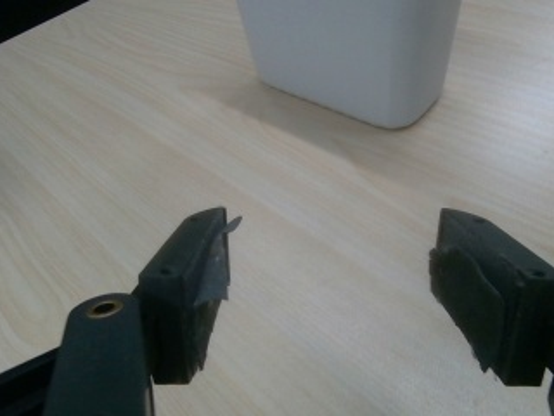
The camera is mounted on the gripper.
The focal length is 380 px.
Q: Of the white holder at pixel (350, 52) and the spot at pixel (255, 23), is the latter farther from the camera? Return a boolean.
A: true
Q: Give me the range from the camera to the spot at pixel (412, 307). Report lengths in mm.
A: Estimated at 178 millimeters.
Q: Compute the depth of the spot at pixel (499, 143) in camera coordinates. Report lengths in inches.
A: Estimated at 9.1 inches.
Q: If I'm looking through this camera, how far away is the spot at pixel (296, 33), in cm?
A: The spot at pixel (296, 33) sits about 24.1 centimeters away.
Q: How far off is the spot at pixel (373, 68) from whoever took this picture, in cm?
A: Roughly 21.9 centimeters from the viewpoint.
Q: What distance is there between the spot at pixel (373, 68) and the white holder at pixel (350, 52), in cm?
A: Around 1.7 centimeters, point to point.
